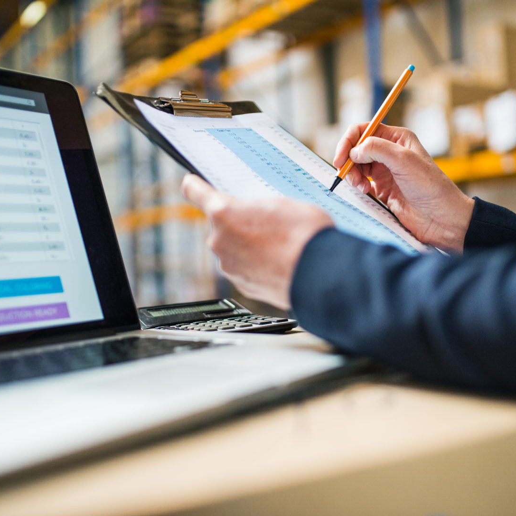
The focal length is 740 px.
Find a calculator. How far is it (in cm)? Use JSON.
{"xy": [210, 317], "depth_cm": 72.4}
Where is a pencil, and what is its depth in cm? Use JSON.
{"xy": [376, 121], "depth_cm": 74.4}
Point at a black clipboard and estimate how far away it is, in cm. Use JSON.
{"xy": [172, 108], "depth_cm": 66.1}
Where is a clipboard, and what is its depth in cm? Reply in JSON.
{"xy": [253, 160], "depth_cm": 64.3}
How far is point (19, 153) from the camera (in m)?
0.59
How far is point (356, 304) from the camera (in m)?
0.46
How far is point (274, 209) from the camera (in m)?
0.50
